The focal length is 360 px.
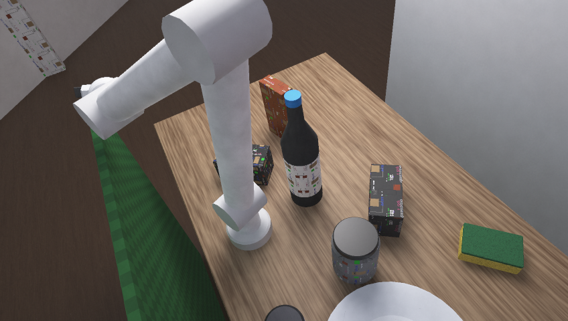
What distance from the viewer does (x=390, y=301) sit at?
65.6 cm

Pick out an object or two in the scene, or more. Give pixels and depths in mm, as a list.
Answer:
- box [274,103]: 885 mm
- jar [355,250]: 617 mm
- bottle [301,154]: 689 mm

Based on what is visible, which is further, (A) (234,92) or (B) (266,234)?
(B) (266,234)

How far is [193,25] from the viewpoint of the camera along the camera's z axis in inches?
12.50

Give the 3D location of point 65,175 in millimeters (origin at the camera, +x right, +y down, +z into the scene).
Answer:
(-1321, 91, 2151)

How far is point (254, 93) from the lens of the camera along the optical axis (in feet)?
3.712

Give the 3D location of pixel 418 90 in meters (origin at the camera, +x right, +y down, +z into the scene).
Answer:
(0.506, -0.262, 1.335)

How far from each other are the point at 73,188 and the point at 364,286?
196.7 cm

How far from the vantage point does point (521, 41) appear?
2.923 feet

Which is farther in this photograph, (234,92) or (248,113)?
(248,113)

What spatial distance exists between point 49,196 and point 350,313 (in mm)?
2034

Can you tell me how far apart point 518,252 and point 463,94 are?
2.071ft

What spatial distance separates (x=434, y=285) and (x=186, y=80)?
0.580 m

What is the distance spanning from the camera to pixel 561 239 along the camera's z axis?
1.042 metres

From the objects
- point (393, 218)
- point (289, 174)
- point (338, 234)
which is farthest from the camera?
point (289, 174)

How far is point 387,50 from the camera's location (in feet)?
8.363

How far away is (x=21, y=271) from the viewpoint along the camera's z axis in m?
1.751

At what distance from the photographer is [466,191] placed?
799 millimetres
